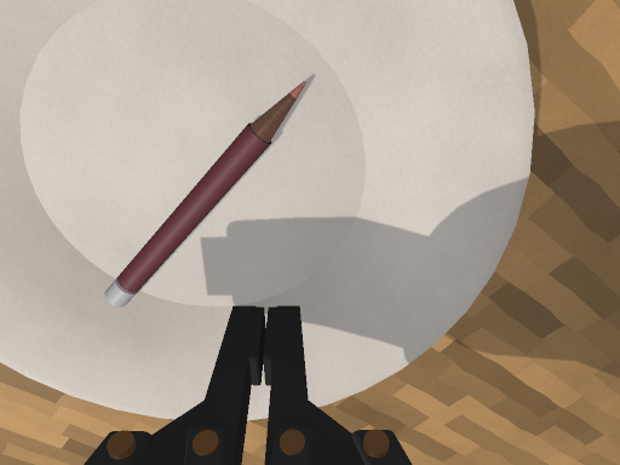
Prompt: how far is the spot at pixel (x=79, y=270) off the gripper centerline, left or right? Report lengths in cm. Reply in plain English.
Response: In the left-right direction, the spot at pixel (x=79, y=270) is displaced from the claw by 5.8 cm left.

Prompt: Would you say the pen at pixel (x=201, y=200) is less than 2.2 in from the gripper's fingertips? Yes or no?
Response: yes

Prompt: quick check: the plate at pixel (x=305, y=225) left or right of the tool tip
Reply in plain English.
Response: Aligning the TCP with the plate at pixel (x=305, y=225) requires a shift to the right.

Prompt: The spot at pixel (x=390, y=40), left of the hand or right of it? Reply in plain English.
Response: To center on the spot at pixel (x=390, y=40), the arm must translate right.

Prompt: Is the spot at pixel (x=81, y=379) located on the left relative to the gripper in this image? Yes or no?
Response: yes

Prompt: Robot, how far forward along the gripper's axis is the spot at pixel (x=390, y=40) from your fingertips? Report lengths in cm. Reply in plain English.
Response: Depth-wise, along the approach, the spot at pixel (x=390, y=40) lies in front of the fingers by 1.8 cm.

